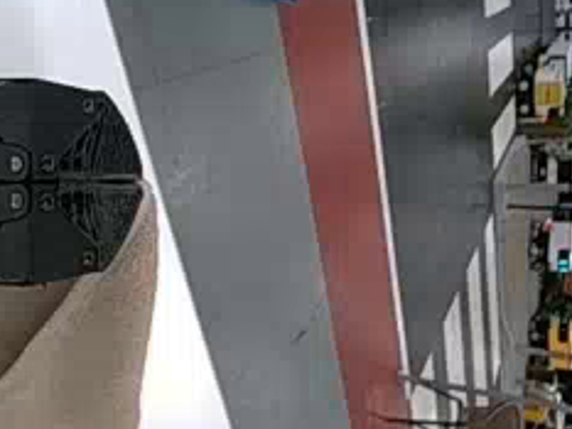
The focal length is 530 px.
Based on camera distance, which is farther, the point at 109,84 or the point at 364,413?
the point at 364,413

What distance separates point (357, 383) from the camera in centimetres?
301.9

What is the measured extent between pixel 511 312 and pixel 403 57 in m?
5.302

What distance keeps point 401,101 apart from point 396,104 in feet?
0.274

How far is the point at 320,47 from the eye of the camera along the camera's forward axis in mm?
2503

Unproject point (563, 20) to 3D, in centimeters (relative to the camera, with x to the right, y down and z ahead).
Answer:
(659.8, -461.1, 1193.8)

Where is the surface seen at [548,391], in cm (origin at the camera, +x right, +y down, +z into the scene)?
(405.0, 272.4, 808.4)

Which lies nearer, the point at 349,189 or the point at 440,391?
the point at 349,189

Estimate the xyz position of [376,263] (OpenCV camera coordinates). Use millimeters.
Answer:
(552, 294, 3211)

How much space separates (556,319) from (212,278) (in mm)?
8663

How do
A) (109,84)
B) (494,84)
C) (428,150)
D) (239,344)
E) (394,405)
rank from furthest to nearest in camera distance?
(494,84), (428,150), (394,405), (239,344), (109,84)

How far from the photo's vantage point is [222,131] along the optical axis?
189.1 centimetres

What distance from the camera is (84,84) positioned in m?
0.458

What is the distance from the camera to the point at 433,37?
4123 mm

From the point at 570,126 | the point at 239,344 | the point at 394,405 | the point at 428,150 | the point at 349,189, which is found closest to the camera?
the point at 239,344

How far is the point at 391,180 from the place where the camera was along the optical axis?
11.144 ft

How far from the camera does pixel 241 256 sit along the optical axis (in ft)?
6.620

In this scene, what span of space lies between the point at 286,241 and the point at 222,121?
0.645m

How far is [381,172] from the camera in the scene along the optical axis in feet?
10.657

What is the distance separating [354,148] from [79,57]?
2494 mm

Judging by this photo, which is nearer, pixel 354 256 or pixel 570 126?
pixel 354 256

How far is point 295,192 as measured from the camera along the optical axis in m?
2.350

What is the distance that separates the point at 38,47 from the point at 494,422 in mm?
3690
